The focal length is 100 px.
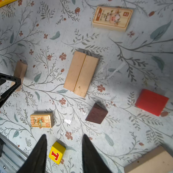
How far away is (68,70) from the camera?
198 mm

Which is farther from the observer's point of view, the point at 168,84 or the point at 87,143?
the point at 168,84

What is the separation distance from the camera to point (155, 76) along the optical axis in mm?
187

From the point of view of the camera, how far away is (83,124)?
8.39 inches

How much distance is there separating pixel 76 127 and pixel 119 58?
6.16 inches

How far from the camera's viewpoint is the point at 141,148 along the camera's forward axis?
197 millimetres

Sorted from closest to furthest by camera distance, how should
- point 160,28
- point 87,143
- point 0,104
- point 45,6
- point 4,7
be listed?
1. point 87,143
2. point 0,104
3. point 160,28
4. point 45,6
5. point 4,7

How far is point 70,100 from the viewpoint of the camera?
216 mm

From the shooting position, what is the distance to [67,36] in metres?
0.210

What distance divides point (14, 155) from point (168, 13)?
462 mm

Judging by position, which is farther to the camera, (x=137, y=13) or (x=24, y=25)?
(x=24, y=25)

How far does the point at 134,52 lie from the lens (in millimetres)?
191

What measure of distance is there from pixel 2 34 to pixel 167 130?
436 mm

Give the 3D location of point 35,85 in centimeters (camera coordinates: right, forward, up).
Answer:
(-13.3, 23.1, 0.3)

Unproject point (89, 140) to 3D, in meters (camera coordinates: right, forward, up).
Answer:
(0.001, 0.086, -0.043)

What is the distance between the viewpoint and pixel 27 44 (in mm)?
229

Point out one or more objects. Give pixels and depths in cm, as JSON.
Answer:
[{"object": "red block", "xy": [152, 102], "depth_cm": 17.6}, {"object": "dark brown wedge", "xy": [96, 114], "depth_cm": 18.9}, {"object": "yellow cube", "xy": [56, 153], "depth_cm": 20.7}]

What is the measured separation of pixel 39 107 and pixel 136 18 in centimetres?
26.3
